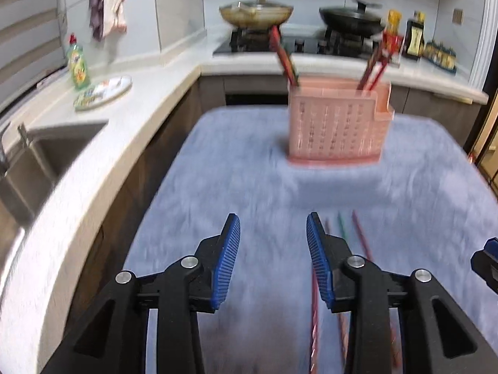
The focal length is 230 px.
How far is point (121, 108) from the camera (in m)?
0.458
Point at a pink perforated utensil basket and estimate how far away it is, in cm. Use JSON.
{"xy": [338, 124], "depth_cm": 35.3}
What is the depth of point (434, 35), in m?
1.053
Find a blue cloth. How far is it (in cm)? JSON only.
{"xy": [425, 206], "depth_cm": 32.3}
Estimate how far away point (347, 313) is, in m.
0.210
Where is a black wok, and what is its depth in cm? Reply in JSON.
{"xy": [340, 19], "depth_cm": 78.3}
